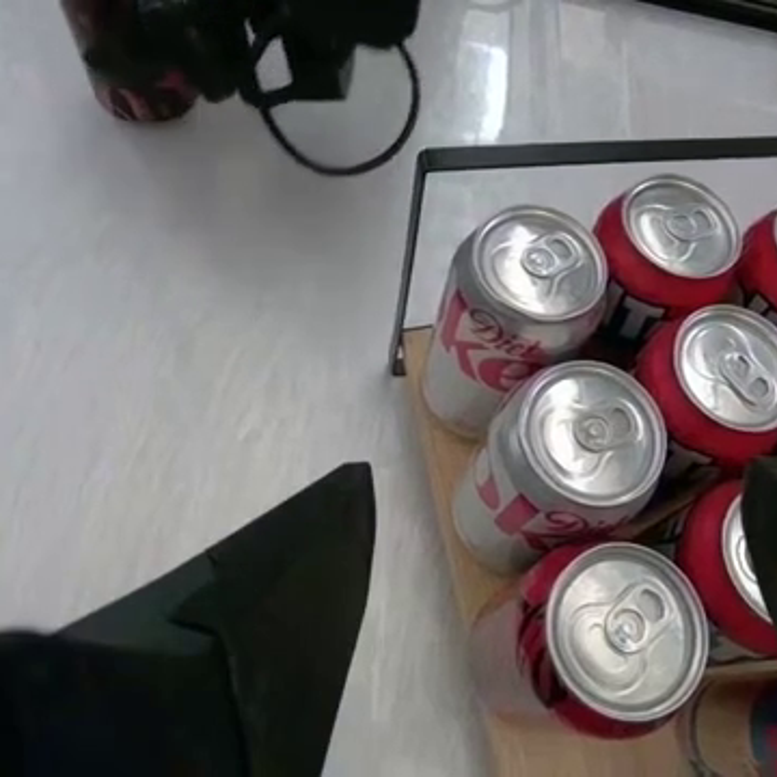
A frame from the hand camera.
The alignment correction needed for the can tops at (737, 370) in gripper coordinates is 8.3 centimetres to the right and 3.2 centimetres down.
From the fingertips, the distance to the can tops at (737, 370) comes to 18.5 centimetres.
